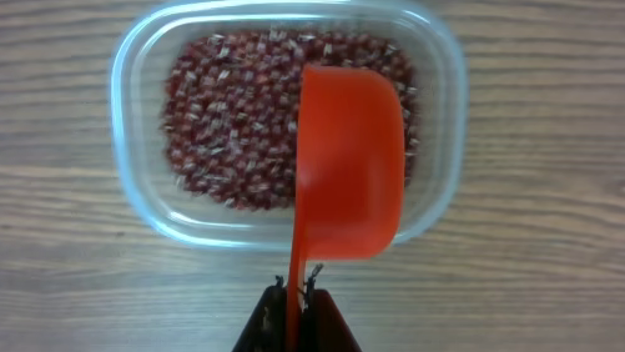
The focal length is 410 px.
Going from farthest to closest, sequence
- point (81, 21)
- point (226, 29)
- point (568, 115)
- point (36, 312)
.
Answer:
point (36, 312), point (568, 115), point (81, 21), point (226, 29)

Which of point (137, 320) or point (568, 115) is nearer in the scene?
point (568, 115)

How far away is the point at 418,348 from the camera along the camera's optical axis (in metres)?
0.299

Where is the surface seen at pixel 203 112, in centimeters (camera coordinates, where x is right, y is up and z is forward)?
(-5.7, 3.3, 21.1)

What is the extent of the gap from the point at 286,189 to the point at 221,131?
1.80 inches

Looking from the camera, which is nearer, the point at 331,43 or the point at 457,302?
the point at 331,43

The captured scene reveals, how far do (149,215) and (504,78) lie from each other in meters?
0.219

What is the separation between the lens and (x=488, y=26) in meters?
0.240

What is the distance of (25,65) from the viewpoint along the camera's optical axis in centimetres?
24.0

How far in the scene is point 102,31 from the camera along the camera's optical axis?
0.774 ft

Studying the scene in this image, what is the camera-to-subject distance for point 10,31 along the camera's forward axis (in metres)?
0.235

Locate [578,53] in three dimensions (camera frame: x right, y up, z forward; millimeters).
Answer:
(163, 75, 245)

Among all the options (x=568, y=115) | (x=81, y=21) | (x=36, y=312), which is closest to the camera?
(x=81, y=21)

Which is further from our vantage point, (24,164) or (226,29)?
(24,164)

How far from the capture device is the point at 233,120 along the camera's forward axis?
21.1cm

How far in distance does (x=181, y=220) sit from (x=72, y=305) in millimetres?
152

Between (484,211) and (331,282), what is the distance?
11.4 centimetres

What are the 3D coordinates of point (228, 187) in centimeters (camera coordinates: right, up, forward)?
(-4.5, -0.6, 21.6)

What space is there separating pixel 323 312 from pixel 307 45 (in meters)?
0.156

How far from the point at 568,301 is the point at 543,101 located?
14.6cm

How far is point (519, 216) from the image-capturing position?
0.894 feet

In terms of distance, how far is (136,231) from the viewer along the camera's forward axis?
27.0cm

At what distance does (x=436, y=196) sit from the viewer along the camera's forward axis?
240mm
